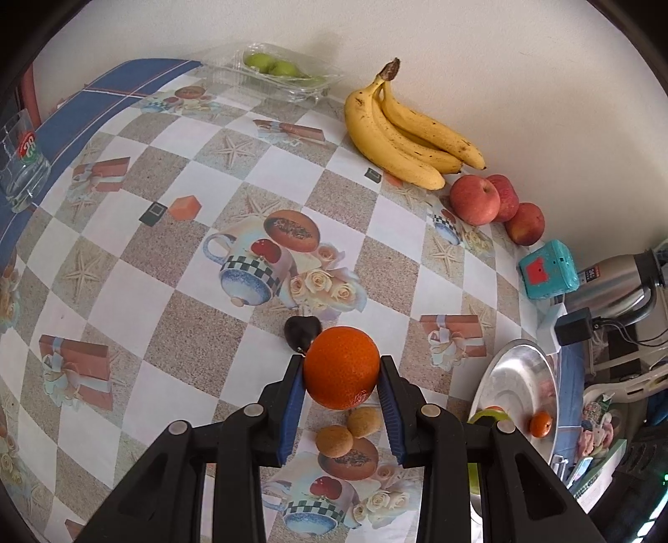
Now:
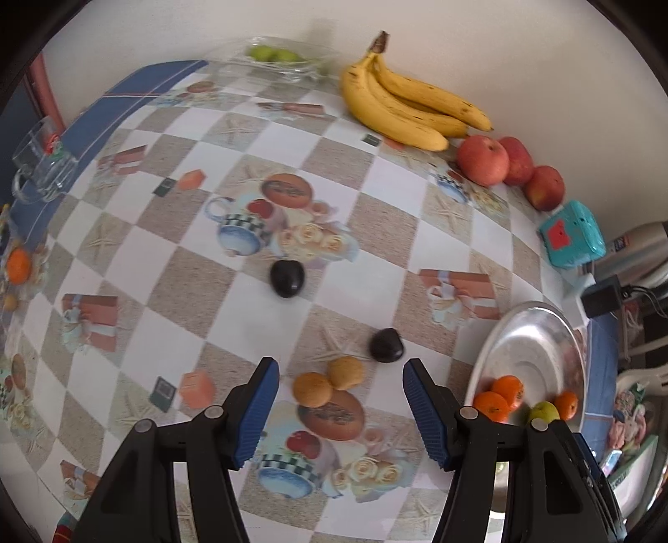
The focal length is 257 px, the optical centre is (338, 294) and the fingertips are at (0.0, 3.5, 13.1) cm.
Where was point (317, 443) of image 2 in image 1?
[338, 486]
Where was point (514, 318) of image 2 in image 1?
[502, 357]
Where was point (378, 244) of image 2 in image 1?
[384, 291]
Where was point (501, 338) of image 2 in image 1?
[490, 375]
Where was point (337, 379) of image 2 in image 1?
[359, 430]
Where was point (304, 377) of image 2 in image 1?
[325, 430]
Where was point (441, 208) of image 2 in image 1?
[437, 251]
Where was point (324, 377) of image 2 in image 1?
[345, 428]
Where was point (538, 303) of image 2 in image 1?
[521, 341]
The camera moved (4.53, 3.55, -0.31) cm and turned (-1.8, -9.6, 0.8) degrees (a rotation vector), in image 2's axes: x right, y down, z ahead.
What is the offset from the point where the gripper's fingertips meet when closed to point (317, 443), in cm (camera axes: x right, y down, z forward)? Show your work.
In image 1: (338, 486)
Lens distortion: large, but it has little effect on this depth
Without the rotation = (338, 486) rotated by (1.8, 9.6, -0.8) degrees = (384, 476)
Disparity in x = 384 - 317 = 67 px
Pixels from centre = 384 - 338 = 46 px
Depth = (focal length * move right - pixels from centre * move ahead) / disparity = (257 * 4.53 - 46 * (-0.31)) / 67 = (1164.21 - (-14.26)) / 67 = 1178.47 / 67 = 17.6 cm
Right of the camera: about -1.7 cm
Down from the camera: about 11.7 cm
From the fingertips = (right, down, depth) - fingertips = (-1.7, 11.7, 17.6) - (0.0, 3.5, 13.1) = (-1.7, 8.2, 4.5) cm
Is that point where the fingertips would close? no
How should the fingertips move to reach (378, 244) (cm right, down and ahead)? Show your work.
In image 1: (384, 291)
Lens distortion: small
Without the rotation = (384, 291) rotated by (1.8, 9.6, -0.8) degrees = (430, 282)
Disparity in x = 430 - 378 = 52 px
Pixels from centre = 430 - 338 = 92 px
Depth = (focal length * move right - pixels from centre * move ahead) / disparity = (257 * 4.53 - 92 * (-0.31)) / 52 = (1164.21 - (-28.52)) / 52 = 1192.73 / 52 = 22.9 cm
Right of the camera = (x - centre x) * depth / focal length = (378 - 338) * 22.9 / 257 = 3.6 cm
Down from the camera = (y - centre y) * depth / focal length = (244 - 294) * 22.9 / 257 = -4.5 cm
From the fingertips = (right, down, depth) - fingertips = (3.6, -4.5, 22.9) - (0.0, 3.5, 13.1) = (3.6, -8.0, 9.8) cm
Is that point where the fingertips would close? no
